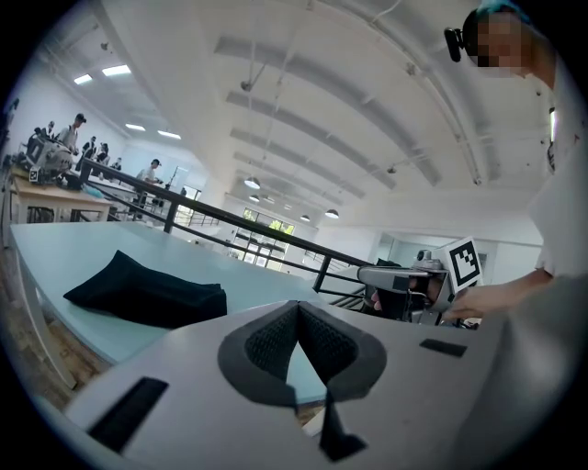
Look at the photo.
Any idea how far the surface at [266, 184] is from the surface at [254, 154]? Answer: 5.8 feet
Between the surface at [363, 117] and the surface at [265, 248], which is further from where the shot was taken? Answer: The surface at [265, 248]
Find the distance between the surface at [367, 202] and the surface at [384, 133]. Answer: 12.1 feet
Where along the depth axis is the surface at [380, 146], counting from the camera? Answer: 9.4 feet
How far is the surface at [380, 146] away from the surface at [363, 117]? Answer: 3.8 feet
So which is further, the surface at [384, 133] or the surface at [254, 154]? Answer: The surface at [254, 154]
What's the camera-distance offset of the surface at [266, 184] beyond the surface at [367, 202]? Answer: 3.3 feet
